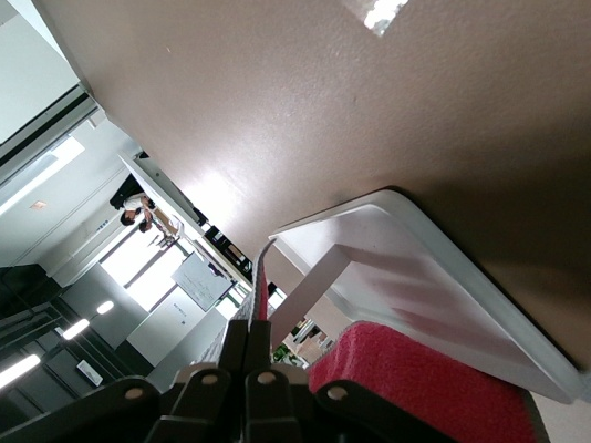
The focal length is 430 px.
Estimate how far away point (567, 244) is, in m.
0.10
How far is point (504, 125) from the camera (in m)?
0.09
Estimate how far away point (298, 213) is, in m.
0.28
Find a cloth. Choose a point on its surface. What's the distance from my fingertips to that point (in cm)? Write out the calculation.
Where the fingertips would meet: pixel (248, 344), depth ≈ 16.4 cm
Cloth: pixel (473, 407), depth ≈ 18.3 cm
Forward = object depth − fingertip depth = 18.3 − 16.4 = 1.9 cm
Right of the fingertips ≈ 9.5 cm
Down from the fingertips ≈ 3.5 cm
Straight-line distance = √(forward² + right² + down²) = √(1.9² + 9.5² + 3.5²) = 10.3 cm
